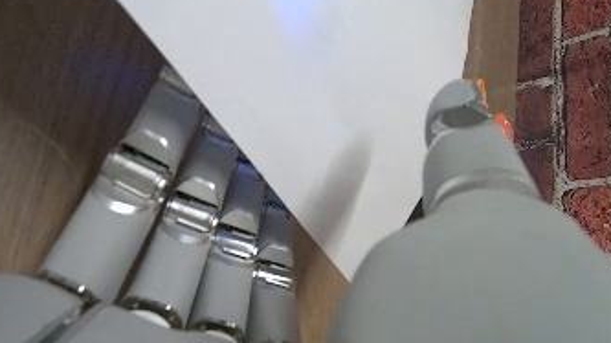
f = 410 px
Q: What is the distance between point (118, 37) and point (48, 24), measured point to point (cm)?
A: 2.6 centimeters
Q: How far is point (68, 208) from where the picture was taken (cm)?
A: 14.3 centimeters
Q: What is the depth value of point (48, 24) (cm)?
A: 14.7 centimeters
